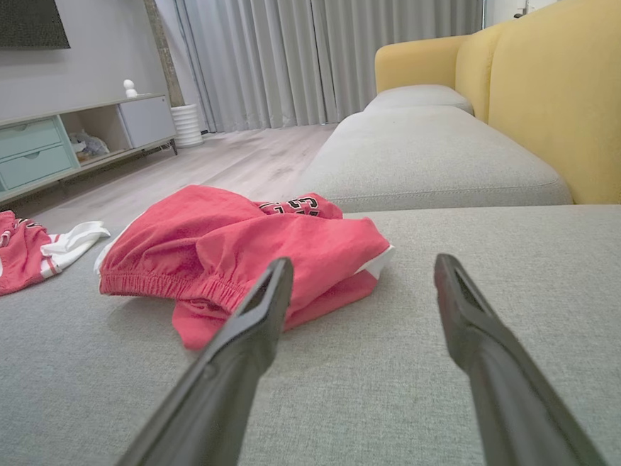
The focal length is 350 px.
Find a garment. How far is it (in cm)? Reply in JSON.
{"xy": [196, 250], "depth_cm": 27.8}
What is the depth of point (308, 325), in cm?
26.4
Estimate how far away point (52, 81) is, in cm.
227.3
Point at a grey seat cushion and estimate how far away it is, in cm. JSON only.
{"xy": [410, 158], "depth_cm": 75.4}
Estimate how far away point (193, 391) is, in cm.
6.5
